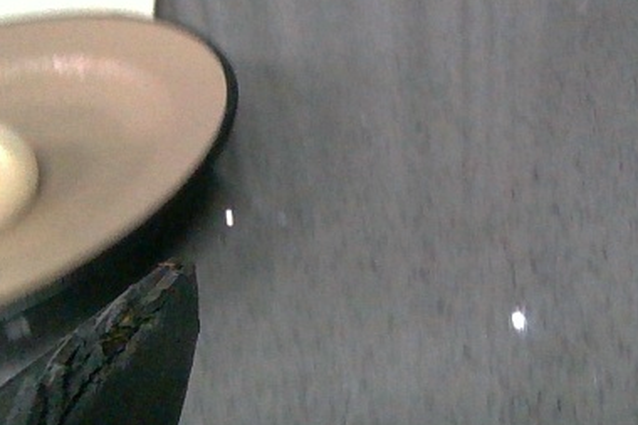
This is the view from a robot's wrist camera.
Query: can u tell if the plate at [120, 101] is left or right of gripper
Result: left
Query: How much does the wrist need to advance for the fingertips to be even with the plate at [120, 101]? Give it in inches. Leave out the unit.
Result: 8.4
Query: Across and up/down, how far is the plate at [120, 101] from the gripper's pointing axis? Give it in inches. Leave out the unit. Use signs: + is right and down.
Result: -5.8, 3.2
